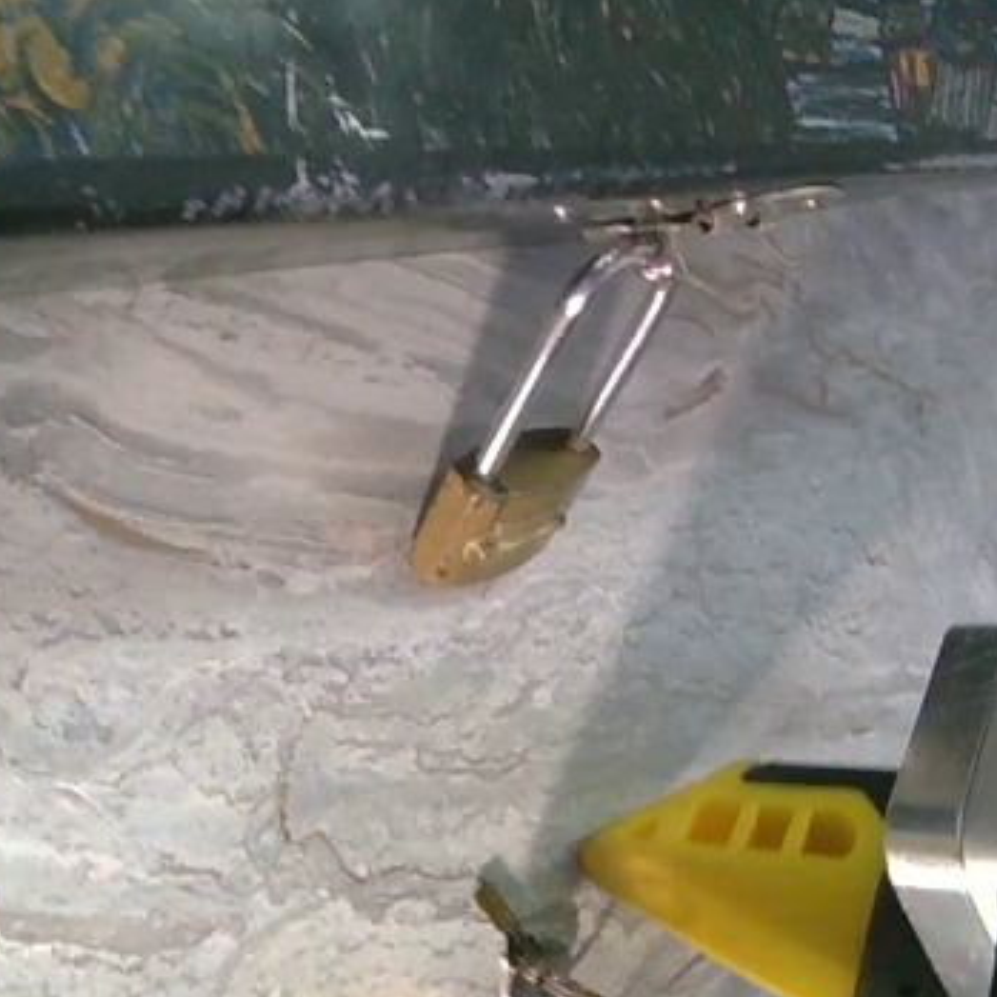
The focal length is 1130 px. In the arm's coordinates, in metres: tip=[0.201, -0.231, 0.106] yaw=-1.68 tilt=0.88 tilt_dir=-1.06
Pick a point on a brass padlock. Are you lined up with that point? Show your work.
Brass padlock: at (504, 495)
Where the gripper would land if it went straight down: (79, 733)
Offset right in the picture: about 0.059 m
Offset up in the picture: about 0.035 m
Picture right, in the arm's axes = (cos(yaw), sin(yaw)) = (cos(-1.68), sin(-1.68)) = (-0.109, -0.994)
Picture up, in the arm's axes = (-sin(yaw), cos(yaw)) = (0.994, -0.109)
Move = offset right * picture right + offset up * picture up = 0.059 * (-0.109, -0.994) + 0.035 * (0.994, -0.109) = (0.028, -0.062) m
Target = tip + move = (0.201, -0.231) + (0.028, -0.062) = (0.229, -0.293) m
Distance to move = sqrt(0.028^2 + (-0.062)^2) = 0.068 m
Lined up (within 0.02 m)? 0.068 >= 0.02, so no
